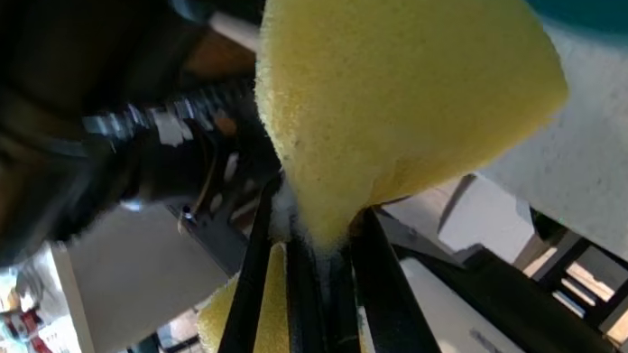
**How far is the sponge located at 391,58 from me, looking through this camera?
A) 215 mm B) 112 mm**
B

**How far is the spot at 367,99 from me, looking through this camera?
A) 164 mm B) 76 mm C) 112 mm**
C

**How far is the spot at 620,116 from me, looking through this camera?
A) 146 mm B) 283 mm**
B

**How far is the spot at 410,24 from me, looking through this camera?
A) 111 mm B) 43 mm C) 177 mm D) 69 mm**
A

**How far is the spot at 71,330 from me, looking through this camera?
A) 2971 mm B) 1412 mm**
B

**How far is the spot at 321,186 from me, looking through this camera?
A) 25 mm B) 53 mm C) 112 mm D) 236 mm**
C

